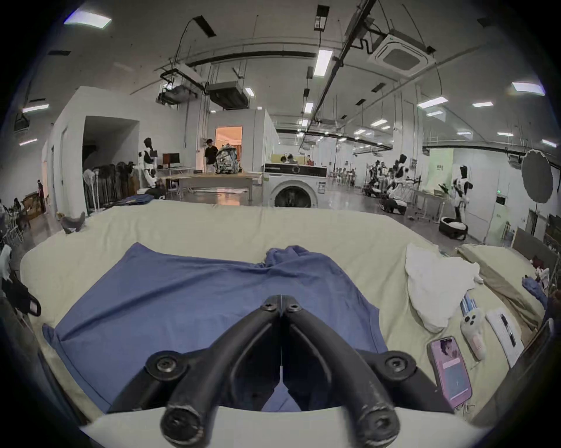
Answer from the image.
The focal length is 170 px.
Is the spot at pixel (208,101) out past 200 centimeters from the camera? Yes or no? yes
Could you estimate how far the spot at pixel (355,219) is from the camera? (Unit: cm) approx. 86.1 centimeters
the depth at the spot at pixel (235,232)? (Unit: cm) approx. 62.0 centimeters
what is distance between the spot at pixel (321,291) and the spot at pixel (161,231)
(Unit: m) approx. 0.628 meters
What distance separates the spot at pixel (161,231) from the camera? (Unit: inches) approx. 22.3 inches
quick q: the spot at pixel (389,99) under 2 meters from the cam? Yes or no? no
